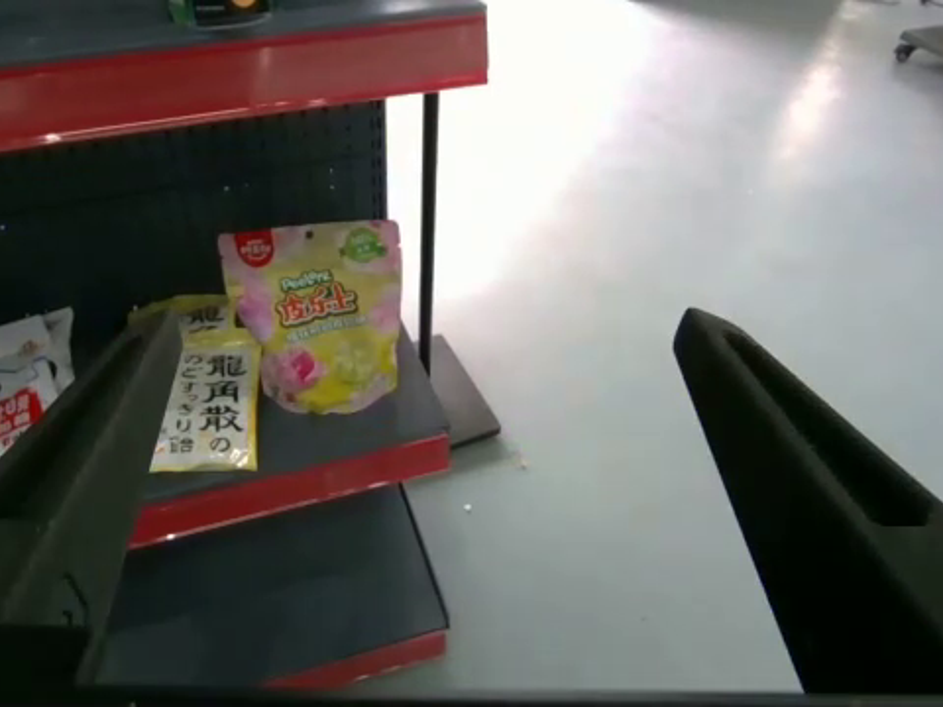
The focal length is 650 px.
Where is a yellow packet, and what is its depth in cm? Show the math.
Location: (313, 275)
Edges: (246, 326), (400, 312)
Apparent size = √((400 - 246)² + (326 - 312)²) = 155 px
Physical size ≈ 15.5 cm
Distance from the camera = focal length · physical size / apparent size = 650 · 15.5 / 155 = 65.0 cm
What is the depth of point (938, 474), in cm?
133.2
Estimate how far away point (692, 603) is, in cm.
113.8
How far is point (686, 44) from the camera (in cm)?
266.8
